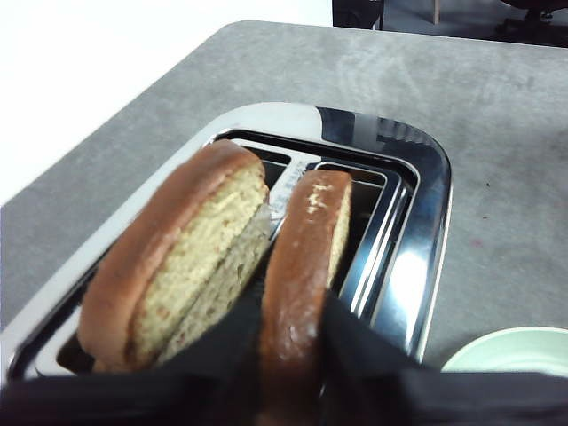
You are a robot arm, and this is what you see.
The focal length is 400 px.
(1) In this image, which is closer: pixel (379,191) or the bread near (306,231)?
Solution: bread near (306,231)
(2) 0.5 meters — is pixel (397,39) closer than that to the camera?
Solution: No.
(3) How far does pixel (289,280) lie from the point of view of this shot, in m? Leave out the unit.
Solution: 0.108
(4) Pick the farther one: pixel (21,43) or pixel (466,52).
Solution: pixel (466,52)
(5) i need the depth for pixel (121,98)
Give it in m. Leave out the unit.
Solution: 0.623
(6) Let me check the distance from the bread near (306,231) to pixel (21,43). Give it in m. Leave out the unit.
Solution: 0.515
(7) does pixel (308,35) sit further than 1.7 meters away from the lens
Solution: No.
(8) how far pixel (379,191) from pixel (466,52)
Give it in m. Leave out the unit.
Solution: 0.572
